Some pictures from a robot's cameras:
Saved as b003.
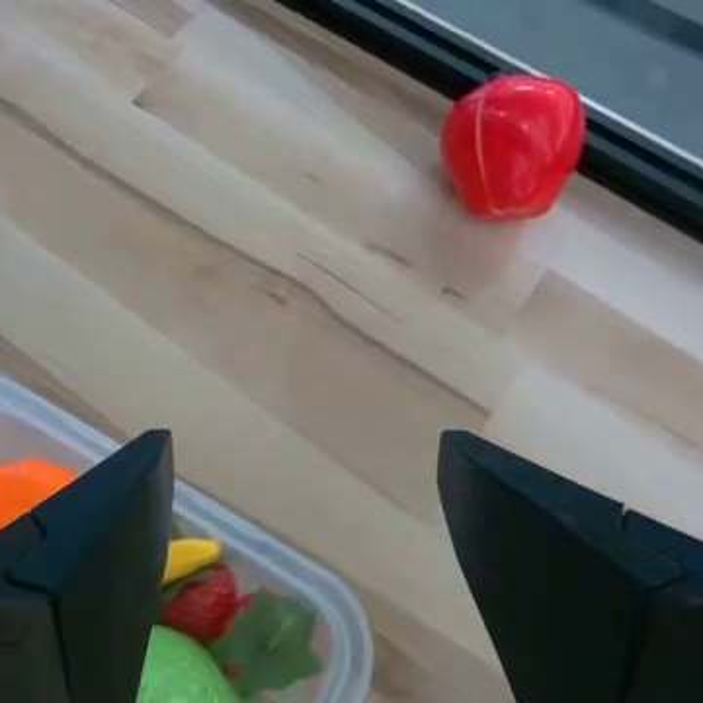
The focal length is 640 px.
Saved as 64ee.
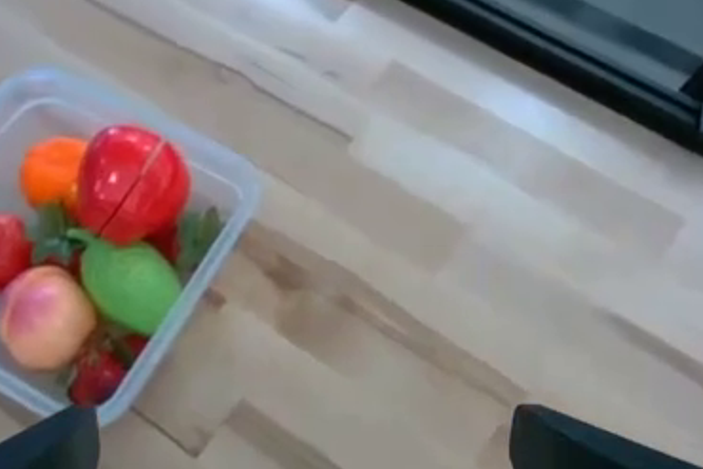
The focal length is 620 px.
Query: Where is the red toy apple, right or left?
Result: Left
